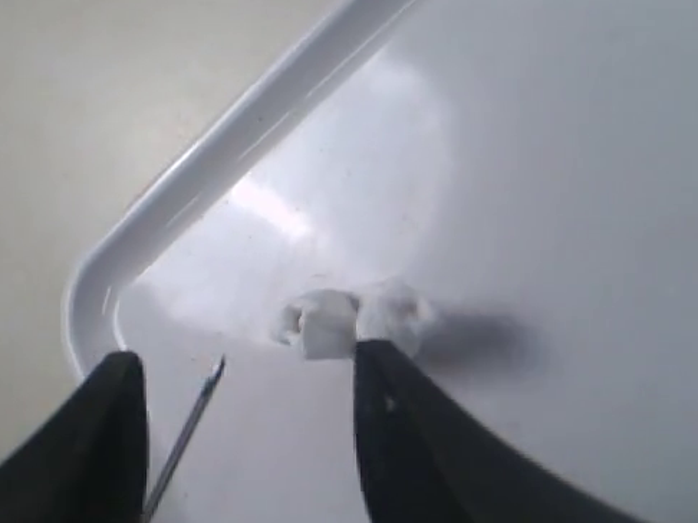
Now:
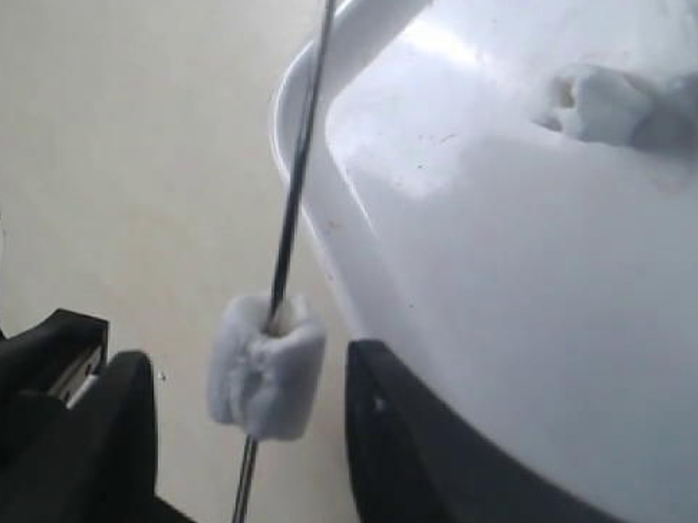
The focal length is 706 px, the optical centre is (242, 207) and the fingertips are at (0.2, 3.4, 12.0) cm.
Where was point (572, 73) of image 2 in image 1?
[301, 305]
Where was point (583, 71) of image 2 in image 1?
[309, 305]
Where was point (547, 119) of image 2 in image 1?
[282, 340]
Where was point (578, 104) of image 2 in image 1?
[302, 332]
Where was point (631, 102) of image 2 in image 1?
[344, 328]
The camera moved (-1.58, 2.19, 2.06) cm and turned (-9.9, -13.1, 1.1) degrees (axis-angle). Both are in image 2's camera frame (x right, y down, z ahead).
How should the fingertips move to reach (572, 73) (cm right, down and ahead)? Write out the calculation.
Same point in image 1: (301, 305)
Lens distortion: small
Without the rotation = (301, 305) rotated by (9.9, 13.1, -1.1) degrees = (470, 181)
Disparity in y = 181 - 73 = 108 px
Pixels from centre = 181 - 207 = -26 px
Depth = (focal length * move down - pixels from centre * move ahead) / disparity = (706 * 2.19 - (-26) * 2.06) / 108 = (1546.14 - (-53.56)) / 108 = 1599.7 / 108 = 14.8 cm
Right of the camera = (x - centre x) * depth / focal length = (572 - 242) * 14.8 / 706 = 6.9 cm
Down from the camera = (y - centre y) * depth / focal length = (73 - 207) * 14.8 / 706 = -2.8 cm
Offset = (right, down, depth) - fingertips = (6.9, -2.8, 14.8) - (0.2, 3.4, 12.0) = (6.7, -6.2, 2.8) cm
Between the fingers? no
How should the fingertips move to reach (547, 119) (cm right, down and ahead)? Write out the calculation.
Same point in image 1: (282, 340)
Lens distortion: small
Without the rotation = (282, 340) rotated by (9.9, 13.1, -1.1) degrees = (449, 216)
Disparity in x = 449 - 547 = -98 px
Pixels from centre = 449 - 242 = 207 px
Depth = (focal length * move right - pixels from centre * move ahead) / disparity = (706 * (-1.58) - 207 * 2.06) / (-98) = (-1115.48 - 426.42) / (-98) = -1541.9 / (-98) = 15.7 cm
Right of the camera = (x - centre x) * depth / focal length = (547 - 242) * 15.7 / 706 = 6.8 cm
Down from the camera = (y - centre y) * depth / focal length = (119 - 207) * 15.7 / 706 = -2.0 cm
Offset = (right, down, depth) - fingertips = (6.8, -2.0, 15.7) - (0.2, 3.4, 12.0) = (6.6, -5.4, 3.7) cm
Between the fingers? no
